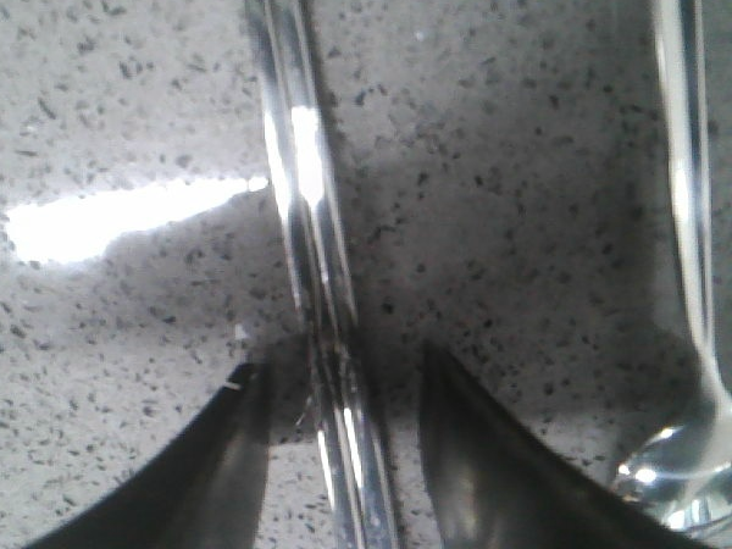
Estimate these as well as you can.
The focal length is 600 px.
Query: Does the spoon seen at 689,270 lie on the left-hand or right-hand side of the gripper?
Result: right
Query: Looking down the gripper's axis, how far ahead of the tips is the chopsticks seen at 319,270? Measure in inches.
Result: 0.4 inches
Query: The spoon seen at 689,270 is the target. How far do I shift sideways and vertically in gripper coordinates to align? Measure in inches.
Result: 2.6 inches to the right, then 1.0 inches up
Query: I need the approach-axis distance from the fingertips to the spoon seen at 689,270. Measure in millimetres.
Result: 10 millimetres
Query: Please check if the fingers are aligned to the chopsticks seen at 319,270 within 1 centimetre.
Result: no
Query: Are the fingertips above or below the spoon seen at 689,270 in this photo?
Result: below
